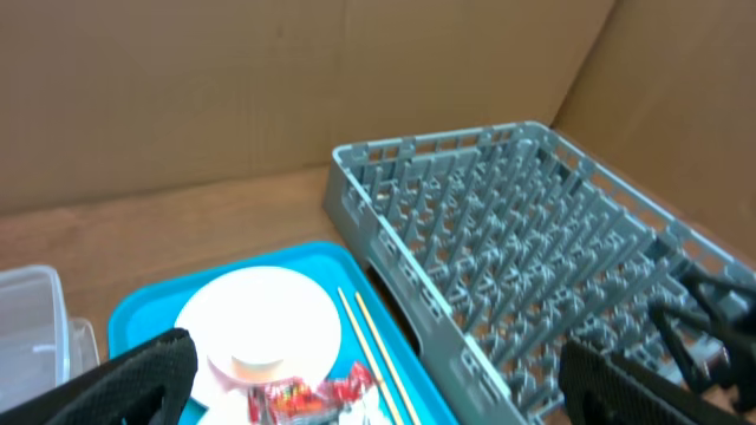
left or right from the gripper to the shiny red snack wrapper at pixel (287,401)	left
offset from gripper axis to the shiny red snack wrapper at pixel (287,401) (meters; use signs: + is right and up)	(-0.088, -0.253)
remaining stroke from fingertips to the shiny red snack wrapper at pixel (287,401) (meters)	0.180
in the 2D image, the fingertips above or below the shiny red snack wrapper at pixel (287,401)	above
